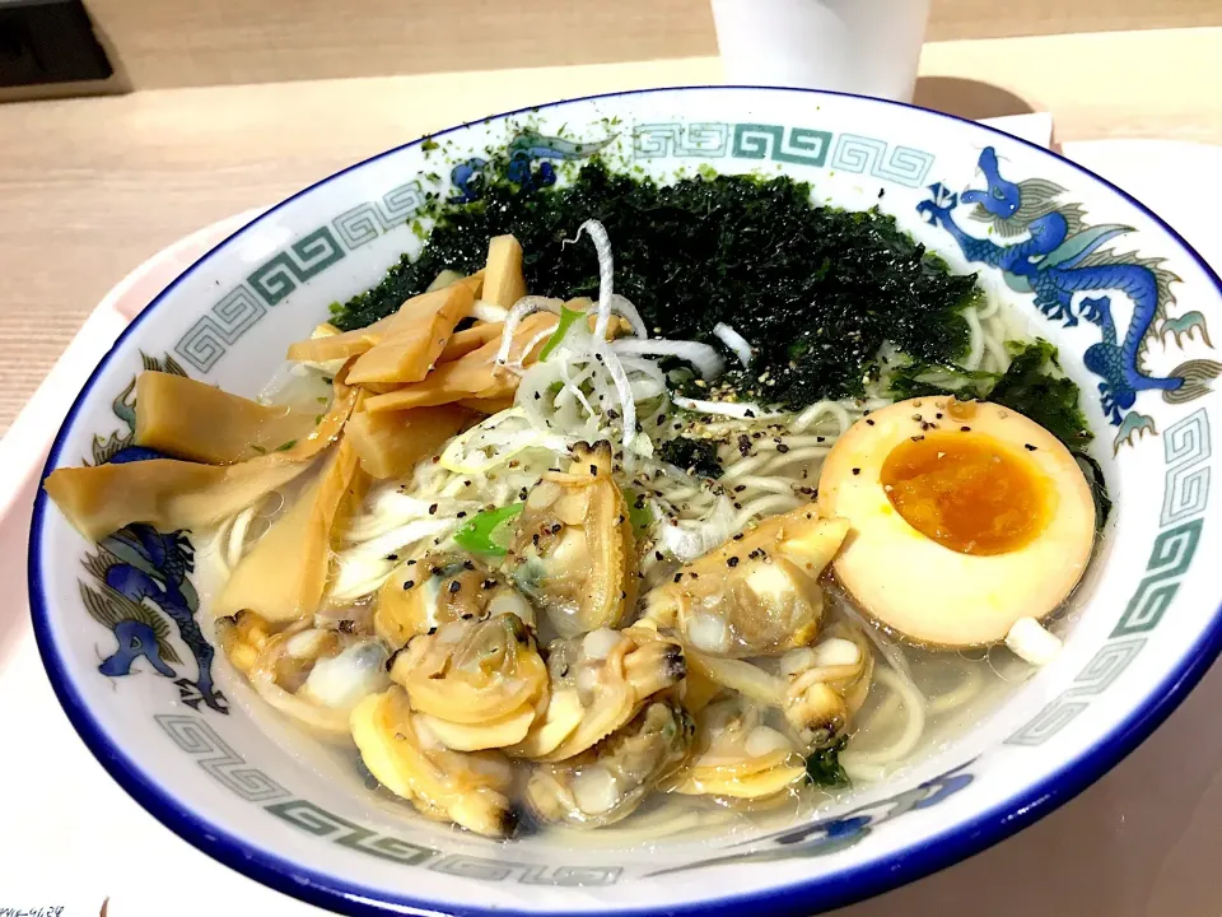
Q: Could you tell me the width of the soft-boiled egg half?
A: About 4.4 cm
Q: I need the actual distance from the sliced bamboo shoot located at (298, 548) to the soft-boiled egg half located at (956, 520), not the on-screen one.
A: About 10.8 cm
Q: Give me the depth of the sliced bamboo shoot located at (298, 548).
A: About 18.8 cm
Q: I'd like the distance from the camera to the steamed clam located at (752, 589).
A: About 17.0 cm
